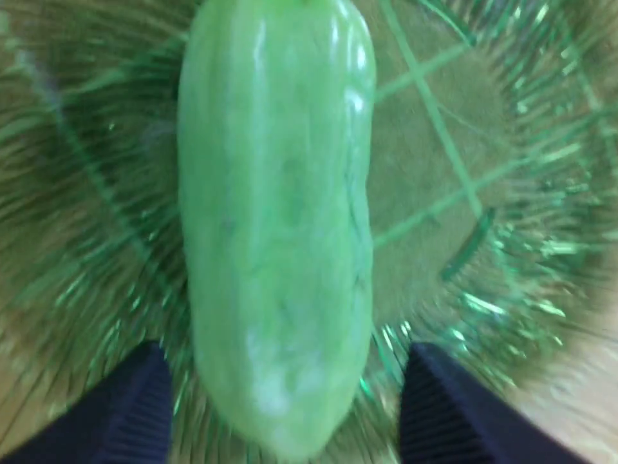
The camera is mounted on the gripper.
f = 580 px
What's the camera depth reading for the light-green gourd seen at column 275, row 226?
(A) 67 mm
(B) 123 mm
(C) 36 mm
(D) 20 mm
(B)
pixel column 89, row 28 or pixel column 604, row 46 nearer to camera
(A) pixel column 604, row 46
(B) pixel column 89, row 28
(B)
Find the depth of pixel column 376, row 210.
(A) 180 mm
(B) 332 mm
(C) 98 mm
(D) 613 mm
(A)
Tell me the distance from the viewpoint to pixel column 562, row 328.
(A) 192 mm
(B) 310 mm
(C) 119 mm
(A)
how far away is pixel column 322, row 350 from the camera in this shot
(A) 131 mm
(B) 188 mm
(A)
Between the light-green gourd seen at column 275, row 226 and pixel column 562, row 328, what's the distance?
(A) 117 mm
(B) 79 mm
(A)
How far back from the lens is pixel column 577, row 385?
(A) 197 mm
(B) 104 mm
(A)
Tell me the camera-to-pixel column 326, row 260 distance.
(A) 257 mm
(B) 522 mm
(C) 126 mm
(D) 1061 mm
(C)
